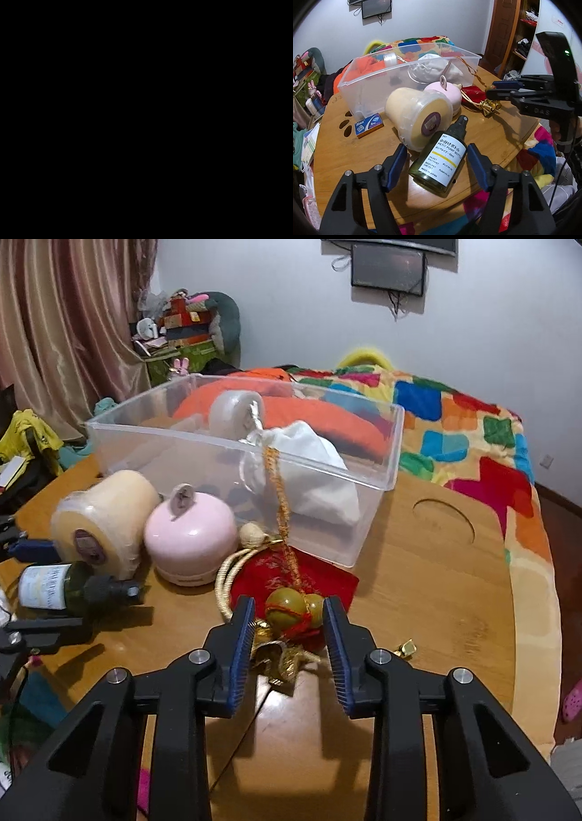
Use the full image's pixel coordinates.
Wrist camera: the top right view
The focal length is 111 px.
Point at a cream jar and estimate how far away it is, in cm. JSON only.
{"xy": [419, 112], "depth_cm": 9.2}
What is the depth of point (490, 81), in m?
0.29
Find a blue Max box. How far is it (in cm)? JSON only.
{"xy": [368, 124], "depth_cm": 14.8}
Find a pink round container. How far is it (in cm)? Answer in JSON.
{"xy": [446, 90], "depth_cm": 15.5}
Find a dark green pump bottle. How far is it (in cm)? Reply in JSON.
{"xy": [441, 159], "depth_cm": 8.6}
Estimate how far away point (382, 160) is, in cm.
12.1
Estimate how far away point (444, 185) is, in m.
0.08
